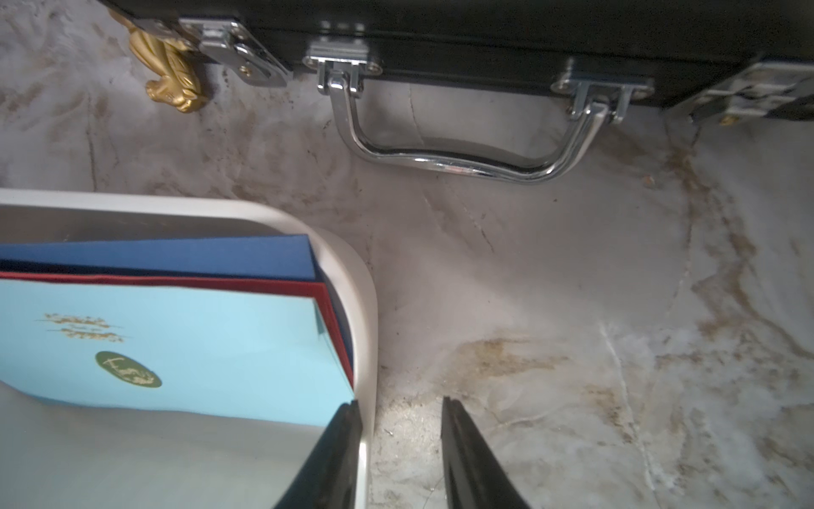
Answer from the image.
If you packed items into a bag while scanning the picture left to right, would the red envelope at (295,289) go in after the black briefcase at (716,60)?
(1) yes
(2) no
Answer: 2
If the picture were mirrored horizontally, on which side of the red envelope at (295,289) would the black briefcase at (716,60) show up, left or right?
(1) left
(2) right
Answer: 1
